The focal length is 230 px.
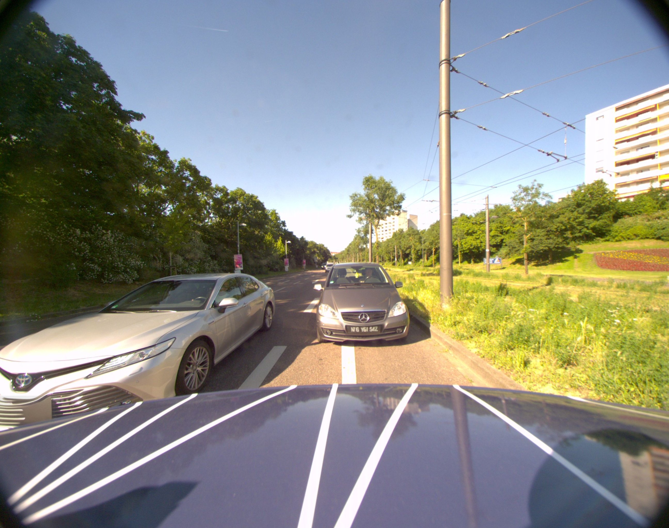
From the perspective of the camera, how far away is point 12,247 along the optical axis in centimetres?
1104

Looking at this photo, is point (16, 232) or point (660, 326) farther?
point (16, 232)

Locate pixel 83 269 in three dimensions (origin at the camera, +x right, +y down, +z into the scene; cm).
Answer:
(-1426, 16, 1326)

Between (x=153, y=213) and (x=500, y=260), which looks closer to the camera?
(x=153, y=213)

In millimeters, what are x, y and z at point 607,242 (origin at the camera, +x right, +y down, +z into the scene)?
(40487, -3594, 35061)

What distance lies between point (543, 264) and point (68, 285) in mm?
49970

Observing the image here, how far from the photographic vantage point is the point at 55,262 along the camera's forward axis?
12.3 metres

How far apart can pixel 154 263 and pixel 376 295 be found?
2160 cm

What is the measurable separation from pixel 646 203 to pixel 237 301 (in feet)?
194

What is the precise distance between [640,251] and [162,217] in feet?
180

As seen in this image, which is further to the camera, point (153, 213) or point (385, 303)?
point (153, 213)

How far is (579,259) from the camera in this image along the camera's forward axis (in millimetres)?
33110

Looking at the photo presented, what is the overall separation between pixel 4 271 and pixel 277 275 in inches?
1016

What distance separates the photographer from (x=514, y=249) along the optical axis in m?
36.6

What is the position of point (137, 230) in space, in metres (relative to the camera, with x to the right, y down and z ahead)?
(-16.43, -3.02, 19.42)

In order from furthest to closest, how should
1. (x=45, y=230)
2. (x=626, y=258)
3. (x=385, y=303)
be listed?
(x=626, y=258) > (x=45, y=230) > (x=385, y=303)

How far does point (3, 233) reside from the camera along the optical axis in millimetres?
10864

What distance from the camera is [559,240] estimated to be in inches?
1230

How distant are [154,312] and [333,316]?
3.15m

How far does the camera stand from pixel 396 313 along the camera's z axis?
4370mm

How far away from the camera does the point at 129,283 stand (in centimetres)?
1509

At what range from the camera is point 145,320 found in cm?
329

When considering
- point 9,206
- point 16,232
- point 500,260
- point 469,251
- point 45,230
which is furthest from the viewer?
point 469,251
